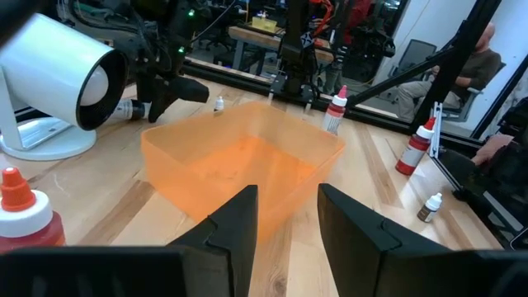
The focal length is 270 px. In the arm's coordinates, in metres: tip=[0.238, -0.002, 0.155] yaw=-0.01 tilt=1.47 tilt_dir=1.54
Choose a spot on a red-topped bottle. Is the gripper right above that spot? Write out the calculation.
Red-topped bottle: at (31, 228)
Where the gripper would land: below the image
Error right in the image ≈ -0.132 m
Error up in the image ≈ 0.029 m
Image right, in the arm's axes = (cos(yaw), sin(yaw)) = (cos(-0.01), sin(-0.01)) = (1.000, -0.010)
Image up, in the arm's axes = (-sin(yaw), cos(yaw)) = (0.010, 1.000)
Move = error right × image right + error up × image up = -0.132 × (1.000, -0.010) + 0.029 × (0.010, 1.000) = (-0.132, 0.030) m
Goal = tip + move = (0.238, -0.002) + (-0.132, 0.030) = (0.106, 0.028) m
Distance to move = √((-0.132)² + 0.030²) = 0.135 m
Lined up (within 0.02 m)? 0.135 ≥ 0.02, so no
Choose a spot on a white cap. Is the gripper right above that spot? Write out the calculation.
White cap: at (433, 203)
Where the gripper would land: below the image
Error right in the image ≈ 0.279 m
Error up in the image ≈ 0.236 m
Image right, in the arm's axes = (cos(yaw), sin(yaw)) = (cos(-0.01), sin(-0.01)) = (1.000, -0.010)
Image up, in the arm's axes = (-sin(yaw), cos(yaw)) = (0.010, 1.000)
Move = error right × image right + error up × image up = 0.279 × (1.000, -0.010) + 0.236 × (0.010, 1.000) = (0.281, 0.233) m
Goal = tip + move = (0.238, -0.002) + (0.281, 0.233) = (0.519, 0.231) m
Distance to move = √(0.281² + 0.233²) = 0.365 m
Lined up (within 0.02 m)? 0.365 ≥ 0.02, so no
